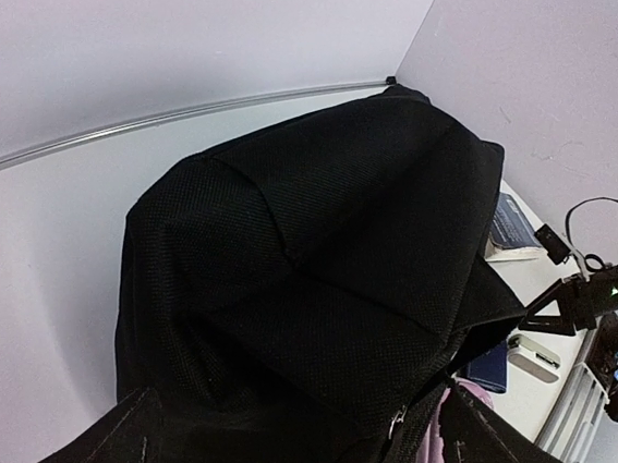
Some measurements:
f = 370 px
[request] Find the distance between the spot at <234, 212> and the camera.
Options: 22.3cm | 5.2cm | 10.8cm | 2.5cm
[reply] 10.8cm
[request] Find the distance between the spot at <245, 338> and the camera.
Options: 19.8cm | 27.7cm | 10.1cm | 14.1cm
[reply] 10.1cm
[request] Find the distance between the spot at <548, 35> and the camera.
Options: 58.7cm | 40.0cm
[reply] 58.7cm
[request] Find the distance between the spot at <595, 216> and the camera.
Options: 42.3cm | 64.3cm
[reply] 64.3cm
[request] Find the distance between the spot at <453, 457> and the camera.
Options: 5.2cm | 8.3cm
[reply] 8.3cm
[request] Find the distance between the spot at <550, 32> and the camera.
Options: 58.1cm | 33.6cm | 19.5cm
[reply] 58.1cm
